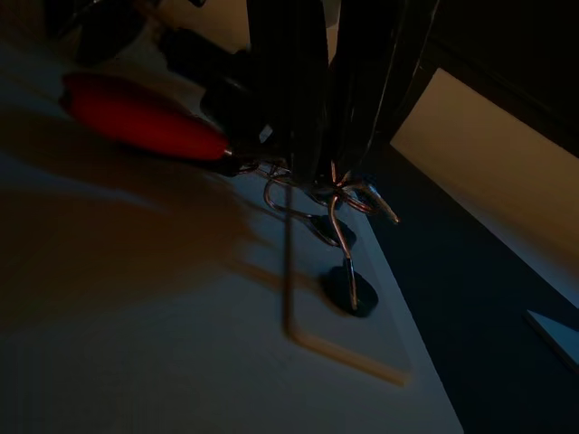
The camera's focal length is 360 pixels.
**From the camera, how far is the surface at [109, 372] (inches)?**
4.3

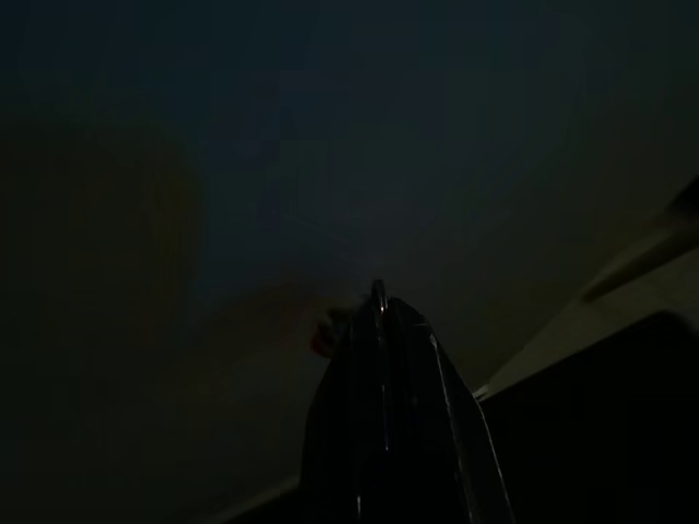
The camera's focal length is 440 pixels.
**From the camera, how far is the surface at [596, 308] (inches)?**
36.3

